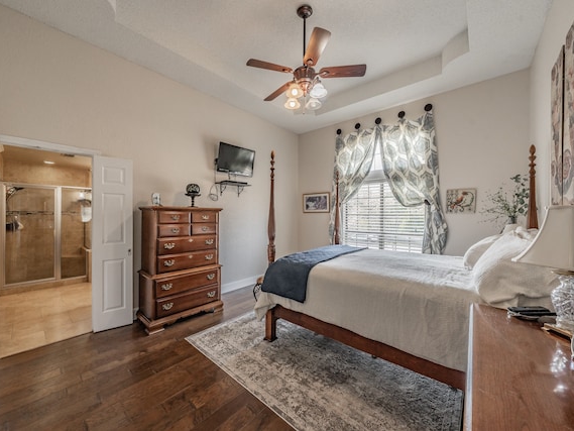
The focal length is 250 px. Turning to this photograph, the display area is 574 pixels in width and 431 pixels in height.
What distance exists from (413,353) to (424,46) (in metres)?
3.46

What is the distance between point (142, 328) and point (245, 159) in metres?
2.83

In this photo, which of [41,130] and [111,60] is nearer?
[41,130]

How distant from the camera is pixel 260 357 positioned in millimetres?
2272

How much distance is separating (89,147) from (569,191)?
4.29 m

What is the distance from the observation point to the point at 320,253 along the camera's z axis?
2855mm

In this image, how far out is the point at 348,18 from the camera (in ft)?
8.81

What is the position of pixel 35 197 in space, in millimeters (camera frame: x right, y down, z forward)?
(-4797, -348, 4713)

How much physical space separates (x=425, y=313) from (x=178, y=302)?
2620 mm

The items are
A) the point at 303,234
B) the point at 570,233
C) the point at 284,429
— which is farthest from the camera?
the point at 303,234

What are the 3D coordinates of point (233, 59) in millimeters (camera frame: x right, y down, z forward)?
(-727, -2111, 3355)

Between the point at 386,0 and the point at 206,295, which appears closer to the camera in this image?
the point at 386,0

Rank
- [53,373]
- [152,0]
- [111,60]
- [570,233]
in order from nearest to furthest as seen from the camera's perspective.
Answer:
1. [570,233]
2. [53,373]
3. [152,0]
4. [111,60]

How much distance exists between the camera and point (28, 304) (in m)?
3.56

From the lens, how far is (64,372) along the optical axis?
2043mm

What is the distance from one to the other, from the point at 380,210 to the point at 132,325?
412cm

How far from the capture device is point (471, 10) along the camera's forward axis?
7.50 feet

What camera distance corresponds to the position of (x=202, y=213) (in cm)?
328

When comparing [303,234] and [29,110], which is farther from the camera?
[303,234]

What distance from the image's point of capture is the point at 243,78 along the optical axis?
12.0ft

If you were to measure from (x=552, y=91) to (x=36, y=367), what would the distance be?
4987 millimetres

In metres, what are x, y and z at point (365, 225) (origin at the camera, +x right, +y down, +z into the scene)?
(1.48, 0.19, 4.73)

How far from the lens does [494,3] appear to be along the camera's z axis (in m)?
2.20
